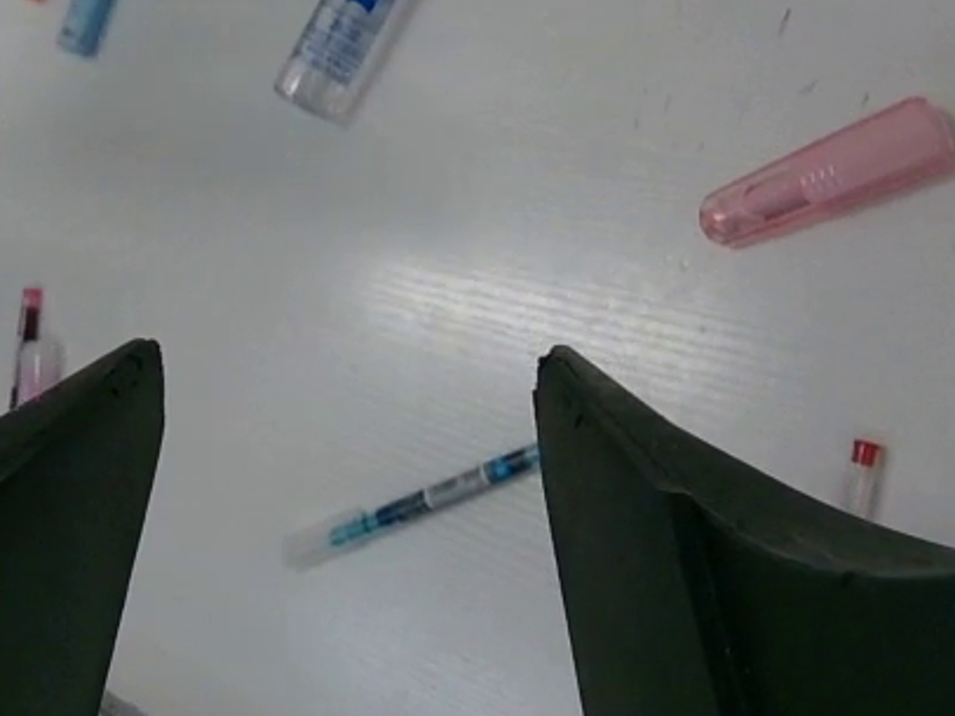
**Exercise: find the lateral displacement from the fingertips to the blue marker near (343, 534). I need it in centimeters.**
Left by 1.2 cm

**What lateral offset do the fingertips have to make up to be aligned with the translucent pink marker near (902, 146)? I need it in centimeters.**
Right by 18.0 cm

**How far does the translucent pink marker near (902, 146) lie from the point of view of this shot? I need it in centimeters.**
30.7 cm

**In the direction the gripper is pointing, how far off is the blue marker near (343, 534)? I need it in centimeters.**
8.2 cm

